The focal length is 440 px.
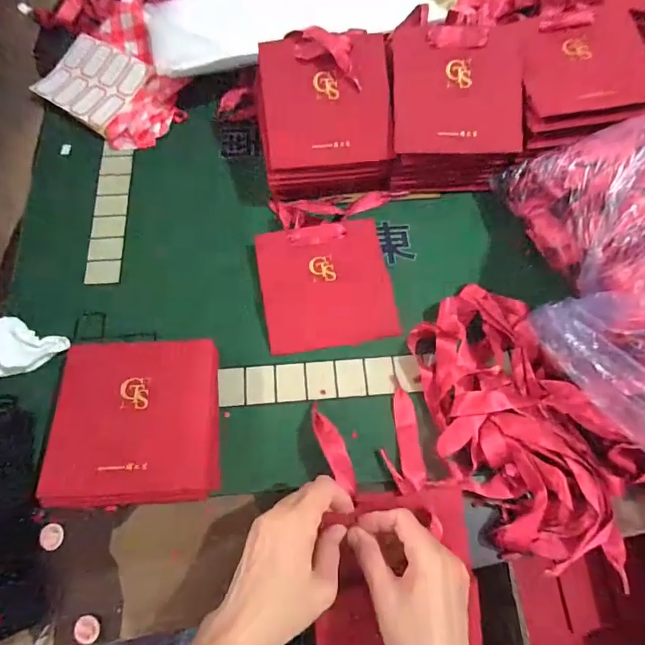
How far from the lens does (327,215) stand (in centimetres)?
50.8

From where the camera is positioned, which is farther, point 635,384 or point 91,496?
point 91,496

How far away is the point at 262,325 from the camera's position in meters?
0.478

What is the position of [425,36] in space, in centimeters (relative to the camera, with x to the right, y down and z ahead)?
(11.3, -31.4, 48.1)

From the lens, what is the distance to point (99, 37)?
0.587m

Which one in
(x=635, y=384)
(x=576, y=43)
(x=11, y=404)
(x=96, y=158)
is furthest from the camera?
(x=96, y=158)

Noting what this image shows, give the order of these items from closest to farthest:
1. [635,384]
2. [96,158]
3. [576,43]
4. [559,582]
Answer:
[635,384], [576,43], [96,158], [559,582]

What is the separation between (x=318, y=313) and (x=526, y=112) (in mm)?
313

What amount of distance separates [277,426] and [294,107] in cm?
34.4

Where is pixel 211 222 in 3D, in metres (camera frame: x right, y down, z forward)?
(-0.136, -0.122, 0.535)

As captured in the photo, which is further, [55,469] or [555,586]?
[555,586]

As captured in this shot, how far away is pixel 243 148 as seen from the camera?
1.900ft

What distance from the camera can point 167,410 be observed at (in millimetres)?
407

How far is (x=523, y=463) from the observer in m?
0.384

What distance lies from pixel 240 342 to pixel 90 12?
0.574m

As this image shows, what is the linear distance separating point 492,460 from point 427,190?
1.053 feet

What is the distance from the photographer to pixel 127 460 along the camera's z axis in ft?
1.265

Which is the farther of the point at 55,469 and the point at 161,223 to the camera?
the point at 161,223

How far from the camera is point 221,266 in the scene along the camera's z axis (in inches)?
20.20

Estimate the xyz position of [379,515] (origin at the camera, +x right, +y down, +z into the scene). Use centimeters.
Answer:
(4.8, 16.3, 36.8)

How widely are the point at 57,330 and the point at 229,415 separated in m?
0.209

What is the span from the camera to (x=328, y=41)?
478 millimetres

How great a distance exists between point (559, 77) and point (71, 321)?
60.5cm
